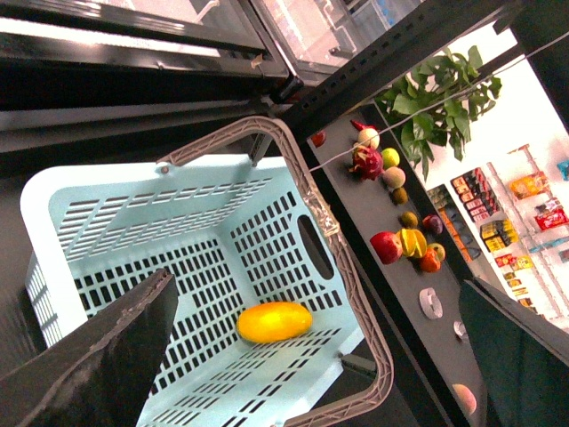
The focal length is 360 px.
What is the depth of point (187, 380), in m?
0.499
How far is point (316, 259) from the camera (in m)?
0.594
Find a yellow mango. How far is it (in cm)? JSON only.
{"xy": [274, 323], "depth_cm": 55.9}
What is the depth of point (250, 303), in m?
0.638
